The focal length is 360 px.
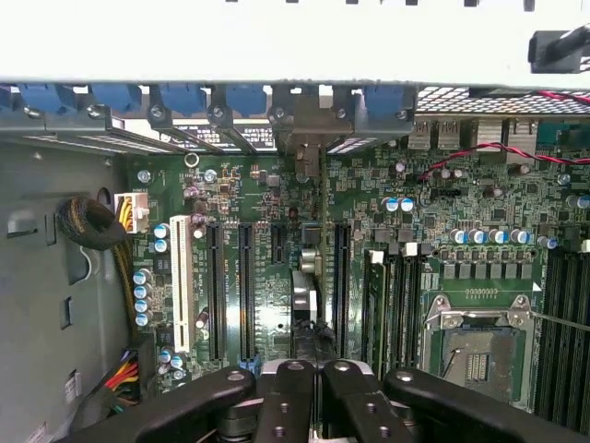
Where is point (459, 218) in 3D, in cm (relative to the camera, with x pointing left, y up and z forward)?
(-10.8, 0.5, 23.6)

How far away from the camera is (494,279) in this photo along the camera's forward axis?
0.792ft

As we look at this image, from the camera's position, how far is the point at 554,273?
9.51 inches

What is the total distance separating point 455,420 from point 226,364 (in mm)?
182

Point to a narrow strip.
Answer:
(304, 299)

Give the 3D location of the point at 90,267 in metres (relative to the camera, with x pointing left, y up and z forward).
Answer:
(0.106, -0.022, 0.187)

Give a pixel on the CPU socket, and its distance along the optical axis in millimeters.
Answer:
[479, 341], 245 millimeters

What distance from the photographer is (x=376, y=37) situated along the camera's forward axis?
0.256 feet

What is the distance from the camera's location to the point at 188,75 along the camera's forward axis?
3.08 inches

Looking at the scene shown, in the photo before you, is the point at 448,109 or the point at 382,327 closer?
the point at 448,109

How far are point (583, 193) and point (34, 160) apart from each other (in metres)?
0.313

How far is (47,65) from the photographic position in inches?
3.03

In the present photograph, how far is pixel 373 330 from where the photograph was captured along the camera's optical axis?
242mm

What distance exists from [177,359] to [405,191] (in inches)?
7.28

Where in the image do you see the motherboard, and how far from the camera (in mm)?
(267, 239), 235 mm

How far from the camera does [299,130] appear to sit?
0.400ft

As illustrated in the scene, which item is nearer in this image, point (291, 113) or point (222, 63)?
point (222, 63)

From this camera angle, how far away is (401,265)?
235 mm

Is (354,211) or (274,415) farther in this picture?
(354,211)

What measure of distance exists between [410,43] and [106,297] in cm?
21.0
